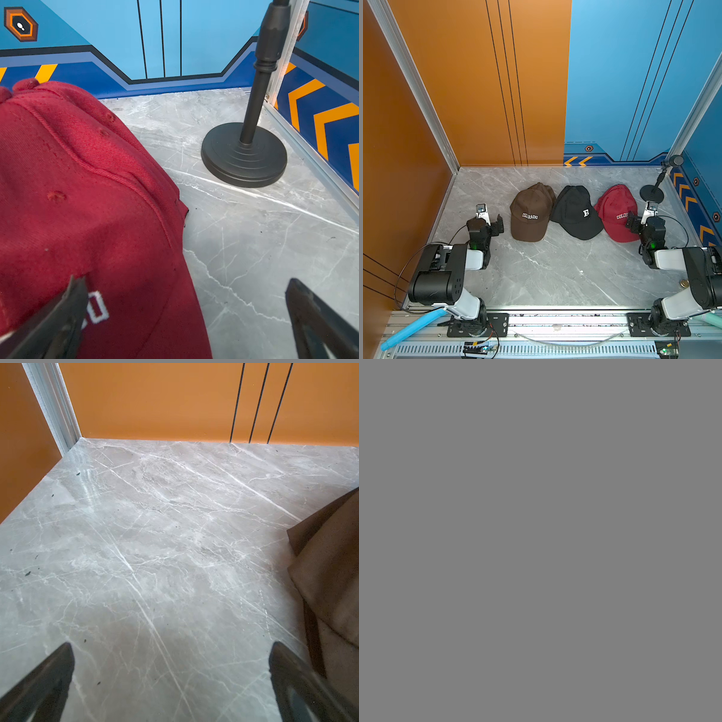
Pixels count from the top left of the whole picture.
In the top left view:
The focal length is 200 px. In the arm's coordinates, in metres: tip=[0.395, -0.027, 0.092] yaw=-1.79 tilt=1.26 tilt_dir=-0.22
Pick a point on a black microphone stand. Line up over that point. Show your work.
Black microphone stand: at (245, 155)
Spot straight below the gripper: (185, 329)
Error right in the image ≈ 0.075 m
Error up in the image ≈ 0.167 m
Image right, in the arm's axes = (cos(yaw), sin(yaw)) = (cos(-1.79), sin(-1.79)) = (-0.217, -0.976)
Image up, in the arm's axes = (-sin(yaw), cos(yaw)) = (0.976, -0.217)
Move = error right * image right + error up * image up = 0.075 * (-0.217, -0.976) + 0.167 * (0.976, -0.217) = (0.147, -0.109) m
New position = tip + move = (0.395, -0.027) + (0.147, -0.109) = (0.542, -0.136) m
Distance to move = sqrt(0.147^2 + (-0.109)^2) = 0.183 m
Lined up to begin with (within 0.02 m)? 0.183 >= 0.02, so no
